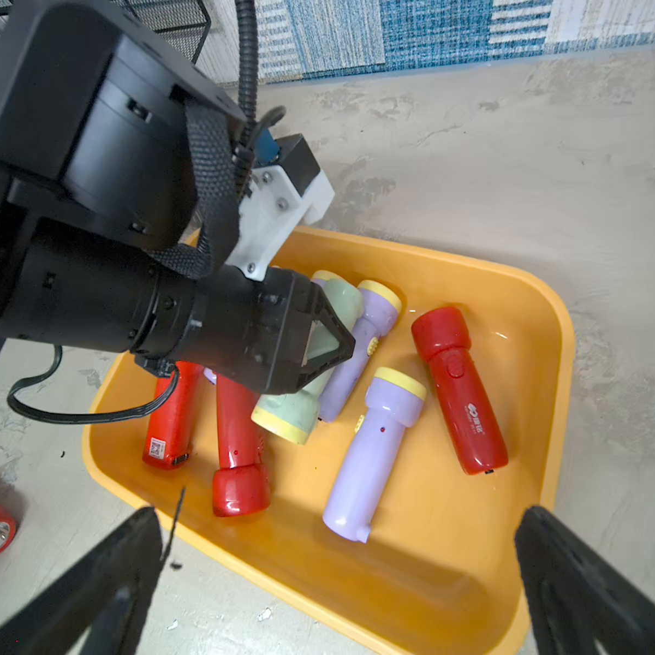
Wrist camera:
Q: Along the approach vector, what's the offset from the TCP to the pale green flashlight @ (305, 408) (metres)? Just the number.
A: 0.163
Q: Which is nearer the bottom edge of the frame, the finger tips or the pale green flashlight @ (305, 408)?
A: the finger tips
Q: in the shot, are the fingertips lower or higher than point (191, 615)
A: higher
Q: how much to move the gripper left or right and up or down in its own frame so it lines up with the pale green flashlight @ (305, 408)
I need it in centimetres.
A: left: 2.9 / down: 9.2
